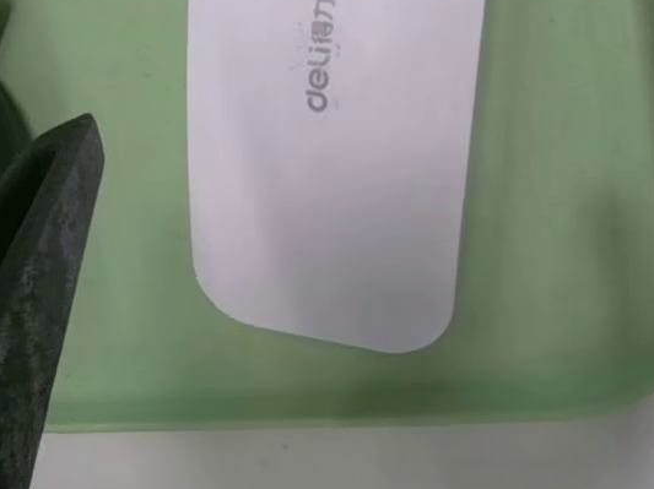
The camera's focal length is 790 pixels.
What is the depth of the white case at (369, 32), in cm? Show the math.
True size ≈ 6.0 cm
Edge pixels: (187, 13), (480, 44)
Size in pixels = √((480 − 187)² + (44 − 13)²) = 295 px
Distance = focal length × true size ÷ size in pixels = 790 × 6.0 ÷ 295 = 16.1 cm
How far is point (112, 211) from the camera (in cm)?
21.8
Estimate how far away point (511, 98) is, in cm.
17.9
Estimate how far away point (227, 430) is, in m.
0.23
